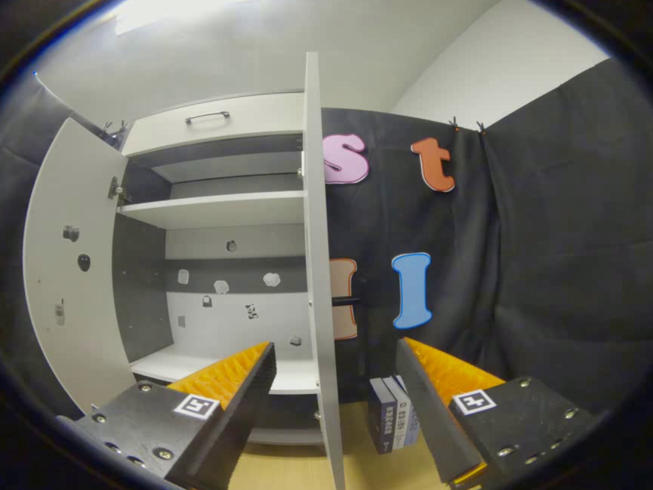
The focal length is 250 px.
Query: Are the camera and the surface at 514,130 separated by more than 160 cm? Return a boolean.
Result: False
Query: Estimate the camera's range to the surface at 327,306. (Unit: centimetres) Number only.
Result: 18.3
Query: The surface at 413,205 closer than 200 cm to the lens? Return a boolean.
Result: True
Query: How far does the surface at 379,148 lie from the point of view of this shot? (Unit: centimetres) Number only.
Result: 84.4
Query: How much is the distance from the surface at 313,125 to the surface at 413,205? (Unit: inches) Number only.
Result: 27.1
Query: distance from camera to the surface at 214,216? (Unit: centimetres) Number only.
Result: 58.4
